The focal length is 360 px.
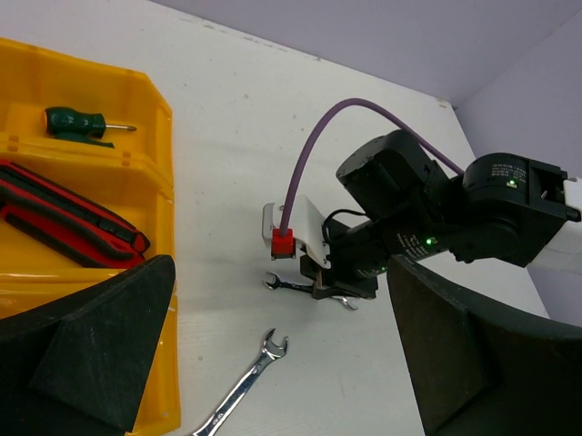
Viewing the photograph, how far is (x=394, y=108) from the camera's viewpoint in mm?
791

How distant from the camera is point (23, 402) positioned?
6.9 centimetres

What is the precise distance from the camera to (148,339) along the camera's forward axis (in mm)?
125

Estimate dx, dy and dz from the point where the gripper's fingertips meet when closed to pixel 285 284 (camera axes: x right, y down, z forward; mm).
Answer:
(-5, 63, 303)

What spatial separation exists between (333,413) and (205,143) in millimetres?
382

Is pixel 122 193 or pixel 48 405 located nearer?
pixel 48 405

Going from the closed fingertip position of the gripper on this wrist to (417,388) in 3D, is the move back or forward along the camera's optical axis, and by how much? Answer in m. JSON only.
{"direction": "back", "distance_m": 0.034}

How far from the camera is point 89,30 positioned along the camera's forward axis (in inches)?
18.76

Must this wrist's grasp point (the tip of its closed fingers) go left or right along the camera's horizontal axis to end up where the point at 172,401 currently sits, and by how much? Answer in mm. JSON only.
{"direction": "left", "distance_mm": 99}

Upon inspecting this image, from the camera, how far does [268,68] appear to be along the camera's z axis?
2.069 ft

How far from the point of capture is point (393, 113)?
780 mm

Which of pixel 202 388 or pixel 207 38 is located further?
pixel 207 38

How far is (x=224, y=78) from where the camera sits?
564mm

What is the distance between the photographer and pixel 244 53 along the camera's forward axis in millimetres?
616

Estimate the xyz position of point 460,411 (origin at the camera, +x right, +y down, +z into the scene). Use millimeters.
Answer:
(41, 46, 85)

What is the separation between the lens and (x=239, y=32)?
63.5 centimetres

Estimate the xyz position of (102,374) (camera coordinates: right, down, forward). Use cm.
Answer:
(-5.2, 4.1, 9.5)

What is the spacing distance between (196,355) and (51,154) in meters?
0.235

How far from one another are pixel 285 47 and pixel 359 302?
0.500 metres

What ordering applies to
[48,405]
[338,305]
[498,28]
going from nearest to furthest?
[48,405] → [338,305] → [498,28]

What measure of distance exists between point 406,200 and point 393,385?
300 mm

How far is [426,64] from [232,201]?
622 mm

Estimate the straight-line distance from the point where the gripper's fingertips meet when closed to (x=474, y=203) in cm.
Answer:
18.5

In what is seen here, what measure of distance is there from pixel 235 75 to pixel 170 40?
0.109 m

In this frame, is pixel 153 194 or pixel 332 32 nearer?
pixel 153 194

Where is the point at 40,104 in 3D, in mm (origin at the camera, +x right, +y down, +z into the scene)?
(-280, -132, 388)

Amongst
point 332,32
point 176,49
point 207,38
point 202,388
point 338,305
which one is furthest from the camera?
point 332,32
